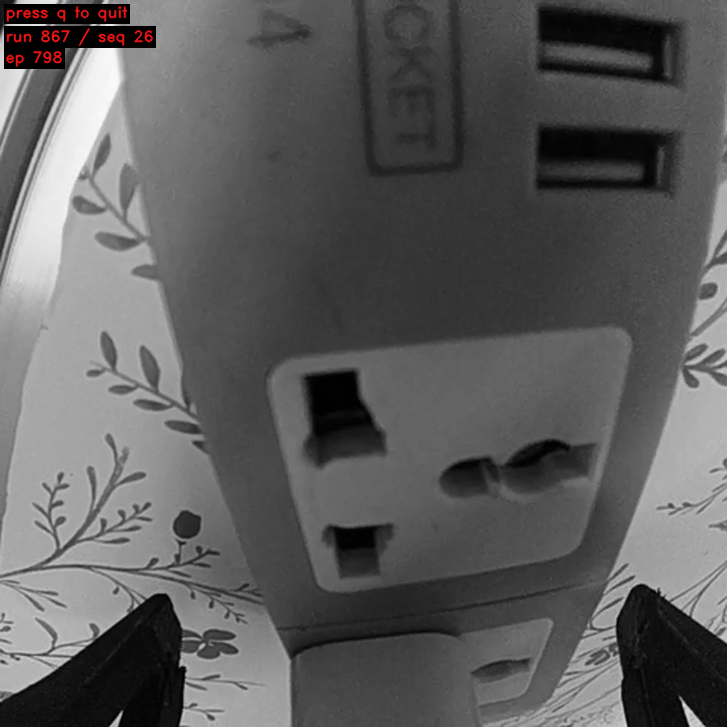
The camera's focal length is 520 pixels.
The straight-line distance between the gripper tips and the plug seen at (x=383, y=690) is 3.1 centimeters.
